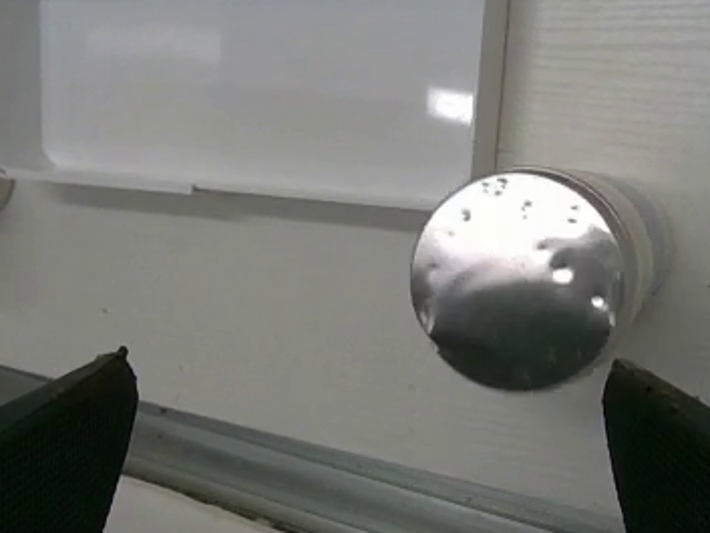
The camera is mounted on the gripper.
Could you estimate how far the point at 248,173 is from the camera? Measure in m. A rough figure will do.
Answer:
That's 0.40 m.
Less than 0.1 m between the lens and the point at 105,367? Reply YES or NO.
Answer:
NO
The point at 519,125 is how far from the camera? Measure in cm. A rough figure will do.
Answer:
Depth: 34 cm.
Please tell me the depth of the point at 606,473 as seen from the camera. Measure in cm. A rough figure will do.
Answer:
I'd estimate 34 cm.
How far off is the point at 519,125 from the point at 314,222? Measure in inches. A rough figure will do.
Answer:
Somewhere around 4 in.
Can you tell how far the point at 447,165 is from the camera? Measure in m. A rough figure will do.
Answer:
Maybe 0.35 m.
